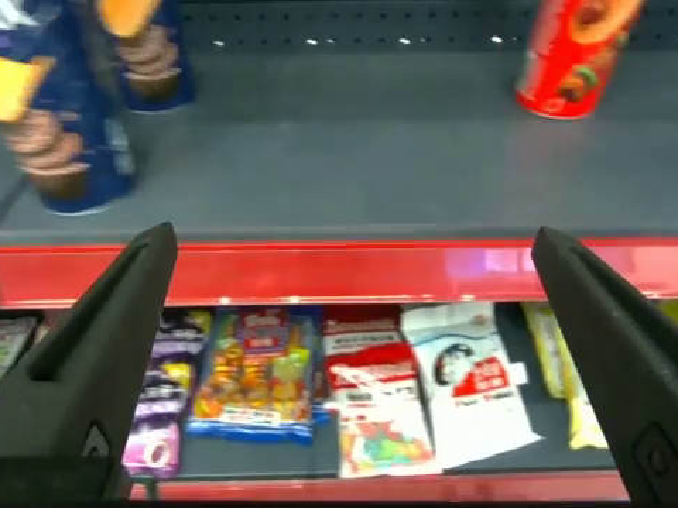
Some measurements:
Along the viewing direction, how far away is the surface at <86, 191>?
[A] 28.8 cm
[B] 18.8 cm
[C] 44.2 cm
A
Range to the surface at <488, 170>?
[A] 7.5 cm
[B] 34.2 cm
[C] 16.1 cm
B
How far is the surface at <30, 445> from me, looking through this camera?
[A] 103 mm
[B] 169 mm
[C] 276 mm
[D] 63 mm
D
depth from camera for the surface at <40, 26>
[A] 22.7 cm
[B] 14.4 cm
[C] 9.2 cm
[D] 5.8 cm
A
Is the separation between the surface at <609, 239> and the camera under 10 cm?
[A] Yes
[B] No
B
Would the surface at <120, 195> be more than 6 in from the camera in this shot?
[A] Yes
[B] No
A
